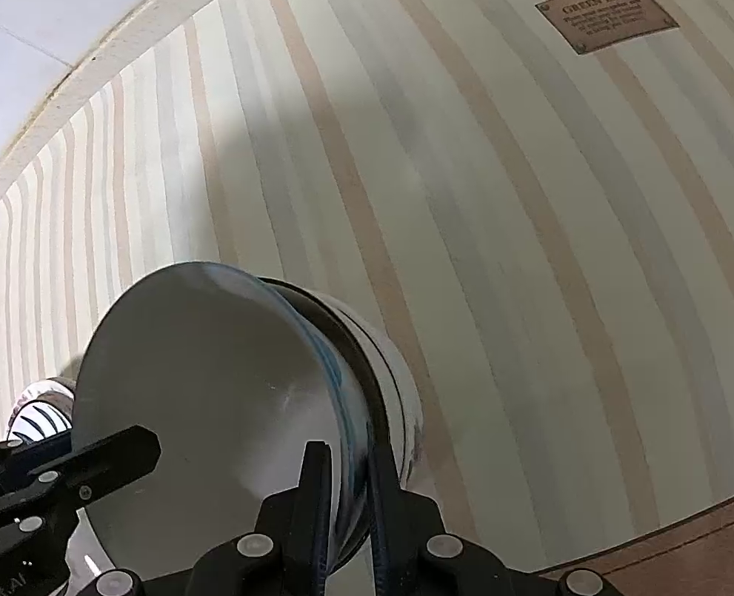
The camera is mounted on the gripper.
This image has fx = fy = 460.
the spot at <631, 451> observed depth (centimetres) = 16
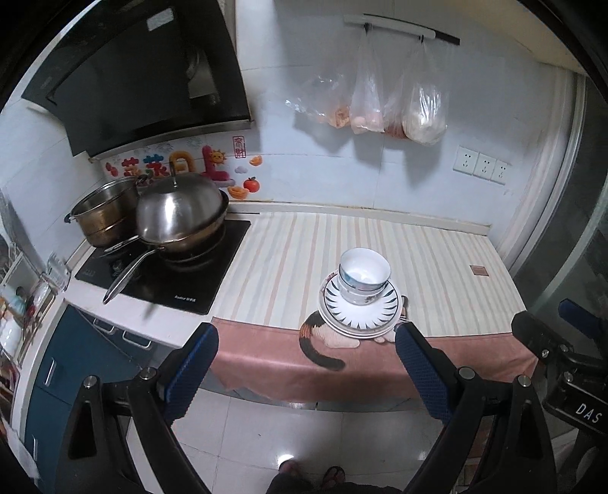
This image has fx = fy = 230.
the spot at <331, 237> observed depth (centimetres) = 74
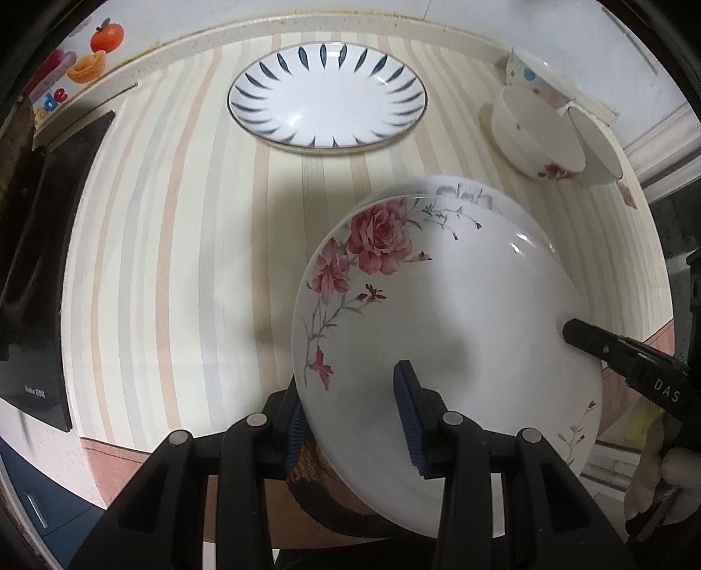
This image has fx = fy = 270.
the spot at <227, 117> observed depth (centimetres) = 18
